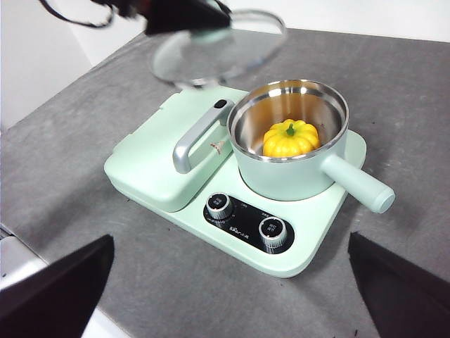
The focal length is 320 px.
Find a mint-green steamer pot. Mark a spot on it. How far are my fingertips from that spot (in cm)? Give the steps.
Where the fingertips would meet: pixel (233, 244), depth ≈ 12.3 cm
Mint-green steamer pot: pixel (297, 177), depth ≈ 39.0 cm
Ahead = object depth - fingertip depth = 39.0 - 12.3 = 26.7 cm
Right of the fingertips ≈ 8.2 cm
Down from the fingertips ≈ -1.8 cm
Distance = √(ahead² + right² + down²) = √(26.7² + 8.2² + (-1.8)²) = 28.0 cm
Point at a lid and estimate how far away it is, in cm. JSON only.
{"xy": [195, 59], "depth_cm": 34.8}
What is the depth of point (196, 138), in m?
0.45
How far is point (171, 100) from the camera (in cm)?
58.3
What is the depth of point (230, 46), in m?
0.35
